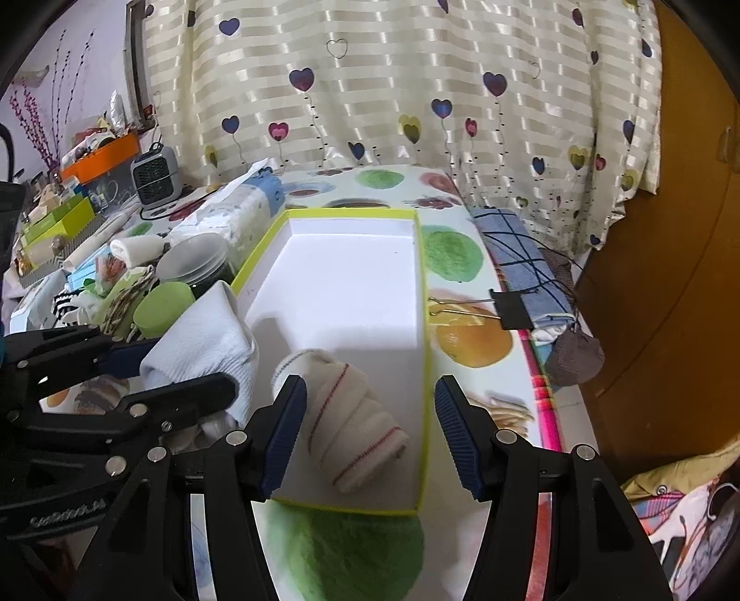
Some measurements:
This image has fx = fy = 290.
Prompt: For the point at [549, 230] and the point at [405, 276], which is farther from the camera?
Response: The point at [549, 230]

Prompt: Say the depth of the tray floor at [356, 277].
Response: Roughly 26.3 centimeters

Prompt: Estimate depth: the point at [564, 351].
Response: Roughly 51.3 centimeters

Prompt: Checking: how far is the point at [141, 197] from my camera right now?
Response: Roughly 45.0 centimeters

Prompt: What's the distance from my viewpoint to the point at [584, 402]?
Response: Roughly 77.8 centimeters

